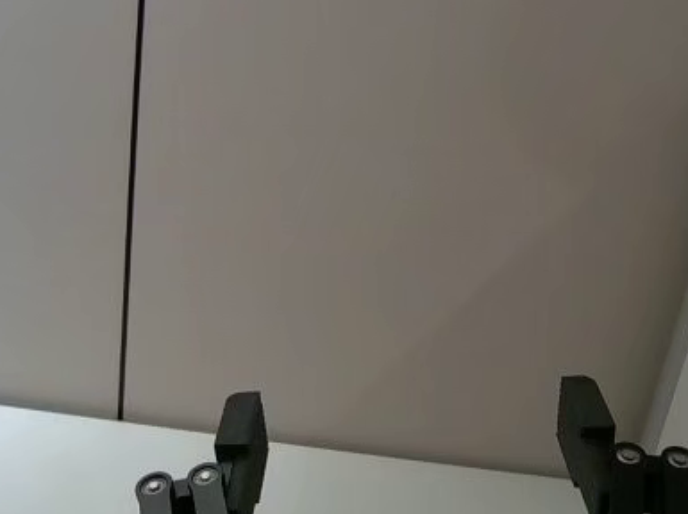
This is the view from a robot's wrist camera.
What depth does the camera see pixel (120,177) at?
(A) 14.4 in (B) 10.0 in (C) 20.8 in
(C) 20.8 in

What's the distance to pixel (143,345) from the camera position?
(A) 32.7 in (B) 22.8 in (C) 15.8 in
(B) 22.8 in

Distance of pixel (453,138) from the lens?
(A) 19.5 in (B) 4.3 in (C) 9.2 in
(A) 19.5 in

